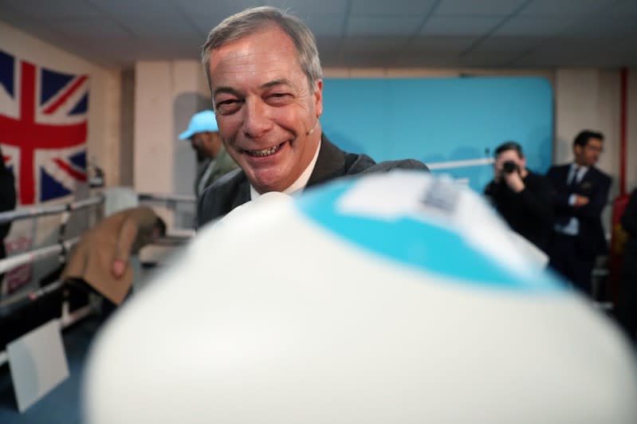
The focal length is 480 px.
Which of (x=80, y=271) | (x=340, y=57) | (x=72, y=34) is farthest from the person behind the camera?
(x=340, y=57)

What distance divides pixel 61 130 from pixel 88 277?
74.3 inches

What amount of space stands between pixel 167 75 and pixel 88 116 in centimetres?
93

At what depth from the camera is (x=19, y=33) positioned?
3809 mm

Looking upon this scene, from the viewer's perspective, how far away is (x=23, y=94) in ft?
12.5

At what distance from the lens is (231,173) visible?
3.46 ft

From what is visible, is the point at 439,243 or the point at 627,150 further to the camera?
the point at 627,150

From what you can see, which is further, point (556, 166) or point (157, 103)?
point (157, 103)

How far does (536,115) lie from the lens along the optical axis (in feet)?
15.7

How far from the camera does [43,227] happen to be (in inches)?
164

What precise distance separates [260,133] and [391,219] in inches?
19.9

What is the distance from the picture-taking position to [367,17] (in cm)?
346

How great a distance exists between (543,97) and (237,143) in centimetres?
480

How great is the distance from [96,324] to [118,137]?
246 cm

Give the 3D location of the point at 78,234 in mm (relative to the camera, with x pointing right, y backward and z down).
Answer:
(-2375, -4707, 225)

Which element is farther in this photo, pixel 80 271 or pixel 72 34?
pixel 72 34

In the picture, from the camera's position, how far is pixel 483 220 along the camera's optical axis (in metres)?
0.23

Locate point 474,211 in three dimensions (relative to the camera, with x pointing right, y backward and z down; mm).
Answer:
(76, -232, 0)

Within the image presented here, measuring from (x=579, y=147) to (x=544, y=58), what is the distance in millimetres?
1594

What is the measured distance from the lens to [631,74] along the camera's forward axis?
16.7ft

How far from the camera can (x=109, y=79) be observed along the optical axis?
17.6 ft

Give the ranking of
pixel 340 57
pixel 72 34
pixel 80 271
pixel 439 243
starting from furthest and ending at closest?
1. pixel 340 57
2. pixel 72 34
3. pixel 80 271
4. pixel 439 243

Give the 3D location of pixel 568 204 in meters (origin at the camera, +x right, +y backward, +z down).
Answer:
(1.80, -3.42, -0.05)
